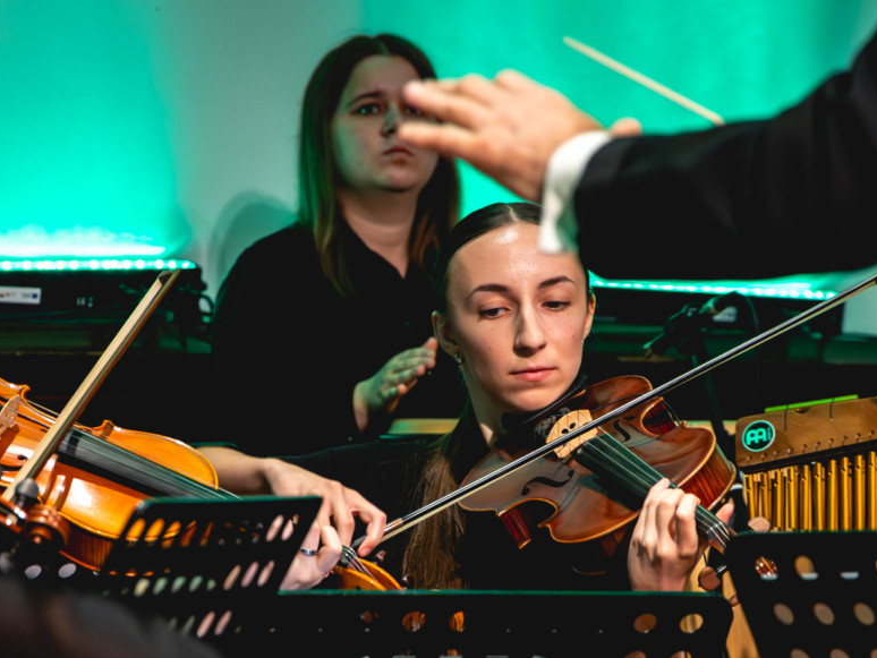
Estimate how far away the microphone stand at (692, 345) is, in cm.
493.8
